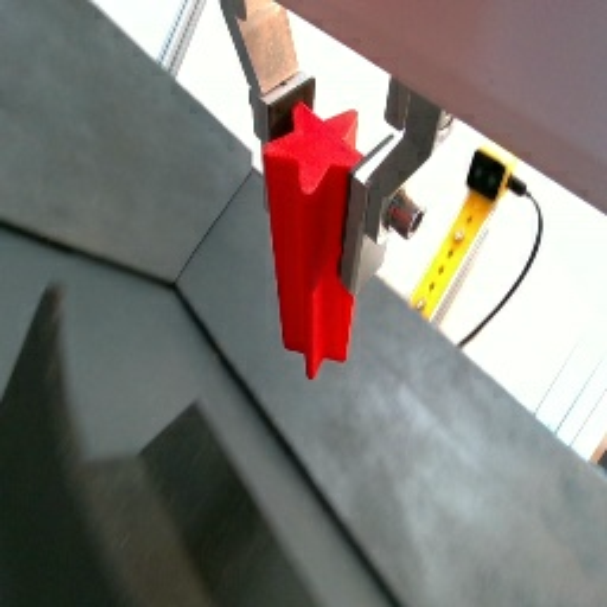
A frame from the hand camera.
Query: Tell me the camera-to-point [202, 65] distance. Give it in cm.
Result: 85.4 centimetres
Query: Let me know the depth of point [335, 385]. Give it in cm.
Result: 36.6 centimetres
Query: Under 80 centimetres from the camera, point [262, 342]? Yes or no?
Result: yes
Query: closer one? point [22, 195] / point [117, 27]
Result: point [22, 195]
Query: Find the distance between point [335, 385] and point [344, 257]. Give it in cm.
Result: 25.4 centimetres
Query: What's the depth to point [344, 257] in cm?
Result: 12.3 centimetres
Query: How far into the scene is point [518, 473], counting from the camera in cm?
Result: 32.1 centimetres
